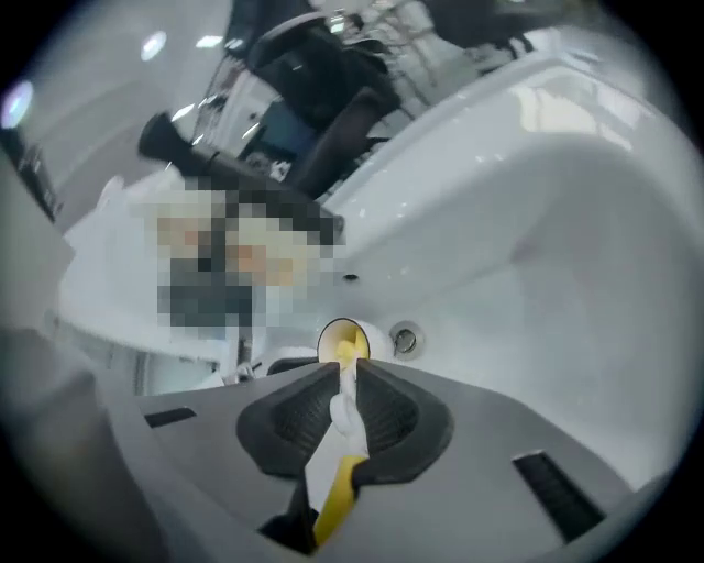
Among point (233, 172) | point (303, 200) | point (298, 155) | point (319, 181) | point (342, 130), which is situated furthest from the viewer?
point (298, 155)

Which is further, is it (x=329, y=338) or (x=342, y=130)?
(x=342, y=130)

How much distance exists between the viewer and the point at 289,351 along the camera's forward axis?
23.2 centimetres

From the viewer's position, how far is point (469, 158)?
4.46 inches

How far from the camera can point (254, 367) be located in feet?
0.673

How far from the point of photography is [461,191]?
120 mm

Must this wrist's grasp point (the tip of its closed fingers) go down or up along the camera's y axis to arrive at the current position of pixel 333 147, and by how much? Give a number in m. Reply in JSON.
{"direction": "up", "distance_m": 0.368}

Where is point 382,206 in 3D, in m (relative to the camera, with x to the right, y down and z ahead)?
(0.035, -0.082, 0.173)

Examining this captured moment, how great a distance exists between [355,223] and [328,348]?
0.559 ft

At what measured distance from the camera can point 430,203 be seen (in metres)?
0.138

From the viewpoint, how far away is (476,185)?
111 millimetres

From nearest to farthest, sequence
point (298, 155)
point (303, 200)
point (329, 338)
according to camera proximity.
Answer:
point (303, 200)
point (329, 338)
point (298, 155)

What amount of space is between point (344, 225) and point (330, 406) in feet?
0.625

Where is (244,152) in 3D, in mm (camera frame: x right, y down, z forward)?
(-495, -599, 585)

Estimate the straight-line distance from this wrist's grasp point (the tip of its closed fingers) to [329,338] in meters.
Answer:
0.120

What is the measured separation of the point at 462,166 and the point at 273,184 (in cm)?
18.6

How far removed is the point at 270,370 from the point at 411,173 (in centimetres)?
31.0

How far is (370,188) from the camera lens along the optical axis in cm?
19.0

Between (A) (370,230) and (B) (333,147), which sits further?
(B) (333,147)

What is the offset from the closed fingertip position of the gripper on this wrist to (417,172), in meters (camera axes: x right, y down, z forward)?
(0.078, -0.166, 0.043)

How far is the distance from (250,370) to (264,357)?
0.090 ft

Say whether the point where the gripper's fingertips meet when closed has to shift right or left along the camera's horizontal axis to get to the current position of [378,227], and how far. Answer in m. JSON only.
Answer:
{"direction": "right", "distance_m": 0.038}

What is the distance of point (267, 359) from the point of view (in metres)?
0.217

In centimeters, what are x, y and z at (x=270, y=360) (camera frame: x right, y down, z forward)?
(-11.8, 11.9, 21.7)

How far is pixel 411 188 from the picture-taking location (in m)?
0.152

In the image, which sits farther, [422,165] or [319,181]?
[319,181]

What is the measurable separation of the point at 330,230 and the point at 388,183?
90mm
